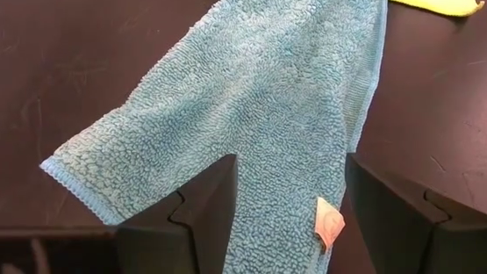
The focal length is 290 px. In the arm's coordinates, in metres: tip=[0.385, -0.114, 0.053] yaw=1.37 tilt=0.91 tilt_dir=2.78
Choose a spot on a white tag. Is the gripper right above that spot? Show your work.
White tag: at (329, 220)
Going straight down, the gripper lands at: (270, 198)
Gap right in the image ≈ 0.031 m
Gap up in the image ≈ -0.010 m
Image right, in the arm's axes = (cos(yaw), sin(yaw)) = (cos(1.37), sin(1.37)) = (0.199, 0.980)
Image up, in the arm's axes = (-sin(yaw), cos(yaw)) = (-0.980, 0.199)
Move = gap right × image right + gap up × image up = 0.031 × (0.199, 0.980) + (-0.010) × (-0.980, 0.199) = (0.016, 0.028) m
New position = tip + move = (0.385, -0.114) + (0.016, 0.028) = (0.401, -0.086) m
Distance to move = √(0.016² + 0.028²) = 0.032 m
Lined up (within 0.02 m)? 0.032 ≥ 0.02, so no
